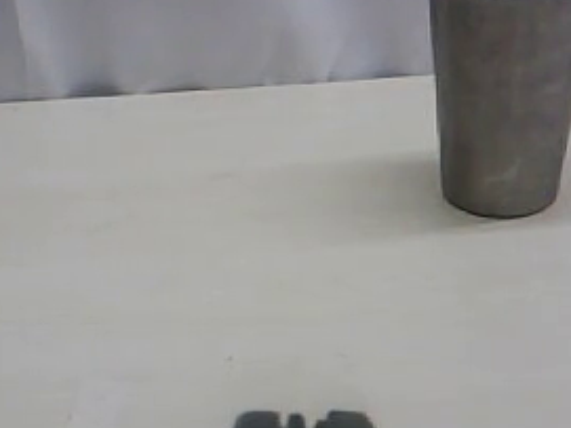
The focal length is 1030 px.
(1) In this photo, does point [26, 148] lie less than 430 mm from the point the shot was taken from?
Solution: no
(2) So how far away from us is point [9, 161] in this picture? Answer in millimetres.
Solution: 616 mm
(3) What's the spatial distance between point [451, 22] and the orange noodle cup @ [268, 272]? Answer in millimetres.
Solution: not found
